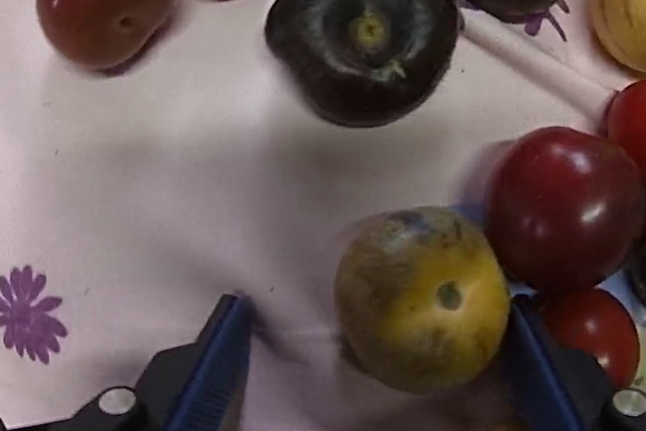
**Question:** In a horizontally flipped, selfie-style version of this photo, is the brown-yellow round fruit at pixel (421, 295) on the left or right?
**Answer:** Left.

**Question:** Which border of the frame, right or left, lies furthest from the brown-yellow round fruit at pixel (421, 295)?
**Answer:** Left.

